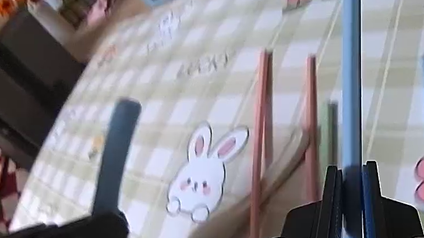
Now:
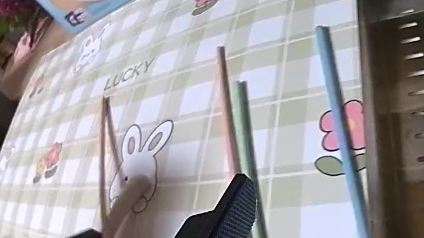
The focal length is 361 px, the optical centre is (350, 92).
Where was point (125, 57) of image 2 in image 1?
[204, 45]
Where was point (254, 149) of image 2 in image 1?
hidden
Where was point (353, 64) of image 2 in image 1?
out of view
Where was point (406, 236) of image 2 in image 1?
out of view
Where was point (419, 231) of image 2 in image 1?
out of view
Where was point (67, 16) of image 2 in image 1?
out of view
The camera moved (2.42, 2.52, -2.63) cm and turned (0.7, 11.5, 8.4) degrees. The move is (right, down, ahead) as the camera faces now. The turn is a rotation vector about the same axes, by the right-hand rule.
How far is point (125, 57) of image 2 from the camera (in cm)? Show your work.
Same point in image 1: (204, 45)
Lens distortion: too large to triangulate
Estimated depth ≈ 39.9 cm
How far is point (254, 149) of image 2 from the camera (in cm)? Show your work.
Same point in image 1: hidden, so can't triangulate
Estimated depth ≈ 25.1 cm
